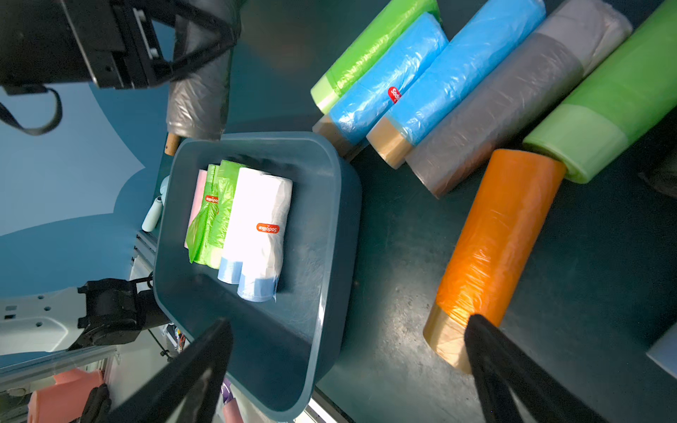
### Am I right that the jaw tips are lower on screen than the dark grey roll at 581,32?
Yes.

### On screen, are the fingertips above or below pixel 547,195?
In the shot, the fingertips are below pixel 547,195.

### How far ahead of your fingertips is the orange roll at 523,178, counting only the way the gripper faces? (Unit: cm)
Still 8.7 centimetres.

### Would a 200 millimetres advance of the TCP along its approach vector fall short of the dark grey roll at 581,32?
No.

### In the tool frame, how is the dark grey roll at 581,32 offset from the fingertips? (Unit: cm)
Move the gripper 14.9 centimetres right, 11.0 centimetres up and 11.7 centimetres forward.

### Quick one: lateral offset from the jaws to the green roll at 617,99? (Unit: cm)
15.6 centimetres right or so.

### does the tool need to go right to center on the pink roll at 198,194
No.

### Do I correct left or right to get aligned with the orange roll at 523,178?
That's right.

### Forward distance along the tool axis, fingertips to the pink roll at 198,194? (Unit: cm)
Something like 29.9 centimetres.

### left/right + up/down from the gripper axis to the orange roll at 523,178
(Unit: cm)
To center the orange roll at 523,178 on the tool axis, the gripper moves 11.8 centimetres right and 3.0 centimetres up.

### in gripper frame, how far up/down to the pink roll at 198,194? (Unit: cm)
The TCP, moving up or down in the gripper's frame to center on the pink roll at 198,194, needs to go 8.0 centimetres down.

